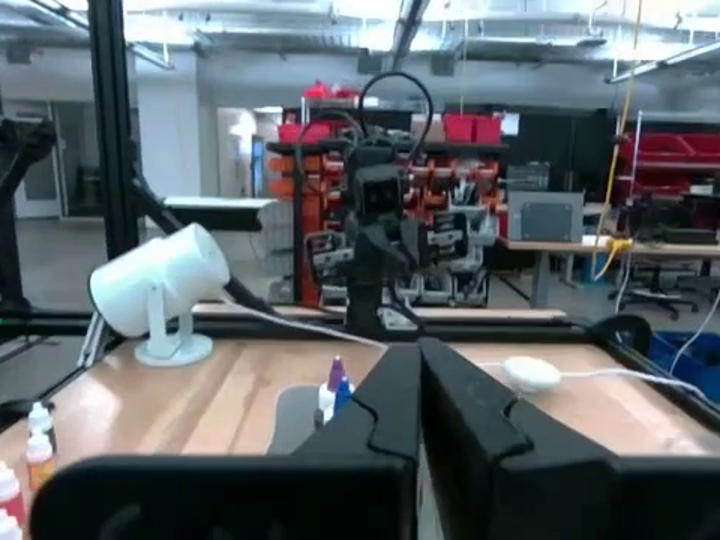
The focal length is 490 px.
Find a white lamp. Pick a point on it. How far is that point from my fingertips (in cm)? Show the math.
Where the fingertips would meet: at (416, 355), depth: about 10.9 cm
White lamp: at (149, 285), depth: about 61.1 cm
Forward = object depth - fingertip depth = 61.1 - 10.9 = 50.2 cm
Right of the fingertips: about -28.7 cm
Down from the fingertips: about -0.2 cm
Distance = sqrt(forward^2 + right^2 + down^2) = sqrt(50.2^2 + (-28.7)^2 + (-0.2)^2) = 57.8 cm
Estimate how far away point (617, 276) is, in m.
3.560
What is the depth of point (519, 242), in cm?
218.8
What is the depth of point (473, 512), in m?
0.066
